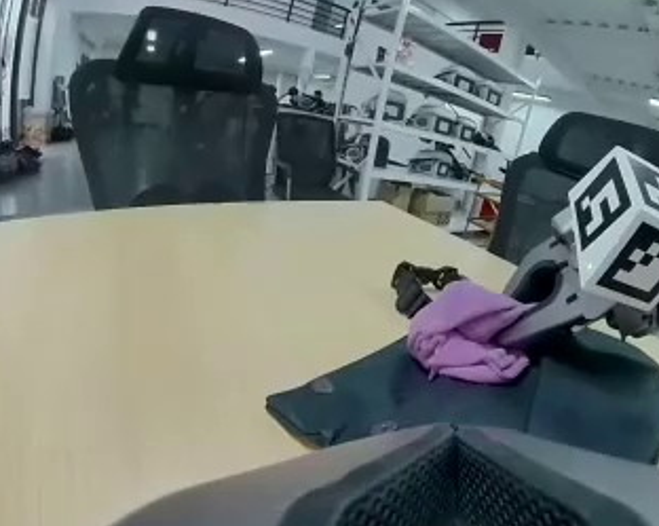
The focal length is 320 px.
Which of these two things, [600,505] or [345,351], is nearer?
[600,505]

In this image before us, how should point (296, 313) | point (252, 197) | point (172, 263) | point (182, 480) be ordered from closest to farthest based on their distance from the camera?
point (182, 480) → point (296, 313) → point (172, 263) → point (252, 197)

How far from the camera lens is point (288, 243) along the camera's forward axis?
1.996 feet

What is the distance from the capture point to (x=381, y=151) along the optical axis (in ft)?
8.333

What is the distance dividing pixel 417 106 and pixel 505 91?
1.154 m

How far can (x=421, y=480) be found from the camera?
0.078 metres

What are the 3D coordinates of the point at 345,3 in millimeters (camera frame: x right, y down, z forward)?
(-55, -4040, 4371)

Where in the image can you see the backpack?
(598, 391)

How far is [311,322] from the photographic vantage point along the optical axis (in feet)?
1.256

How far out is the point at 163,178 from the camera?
2.551ft

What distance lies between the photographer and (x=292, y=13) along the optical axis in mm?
4783

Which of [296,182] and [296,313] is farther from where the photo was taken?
[296,182]

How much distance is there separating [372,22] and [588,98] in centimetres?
369.9

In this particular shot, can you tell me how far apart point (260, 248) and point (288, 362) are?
29.7 centimetres

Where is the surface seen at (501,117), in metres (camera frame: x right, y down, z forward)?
(1.692, -1.585, 2.839)

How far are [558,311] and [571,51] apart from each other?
5080 millimetres

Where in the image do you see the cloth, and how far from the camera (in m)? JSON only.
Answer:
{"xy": [461, 332], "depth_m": 0.268}

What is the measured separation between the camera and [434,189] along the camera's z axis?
297.1 cm

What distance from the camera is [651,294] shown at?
13.4 cm
